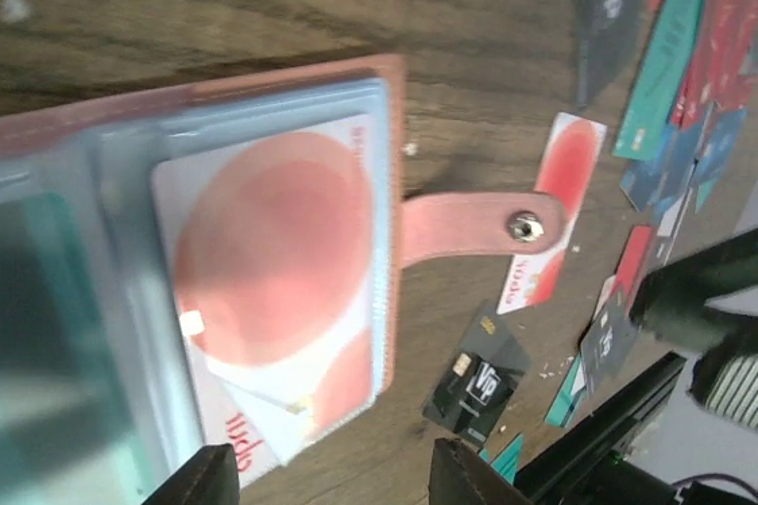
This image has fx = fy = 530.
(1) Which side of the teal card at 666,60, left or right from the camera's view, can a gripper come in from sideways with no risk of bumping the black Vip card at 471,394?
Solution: Right
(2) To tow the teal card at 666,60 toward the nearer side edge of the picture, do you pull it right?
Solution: Yes
